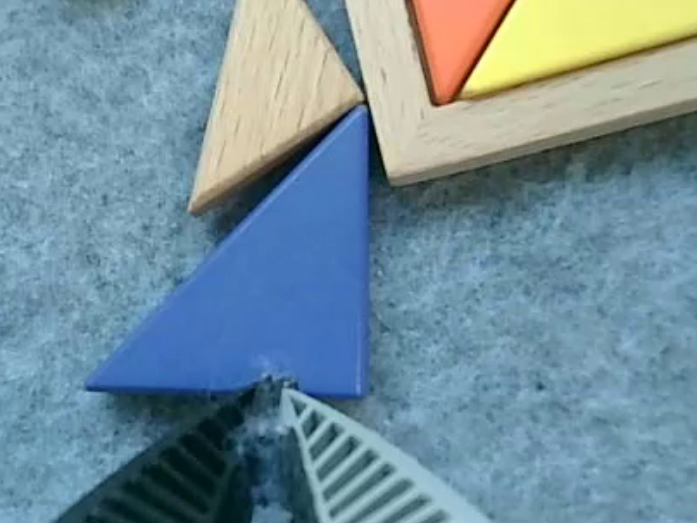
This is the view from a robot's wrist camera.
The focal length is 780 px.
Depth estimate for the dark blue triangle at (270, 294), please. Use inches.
4.8 in
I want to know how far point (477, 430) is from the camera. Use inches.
5.0 in
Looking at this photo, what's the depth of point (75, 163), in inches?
5.4 in
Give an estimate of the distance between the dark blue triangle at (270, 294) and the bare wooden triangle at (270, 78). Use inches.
1.4 in
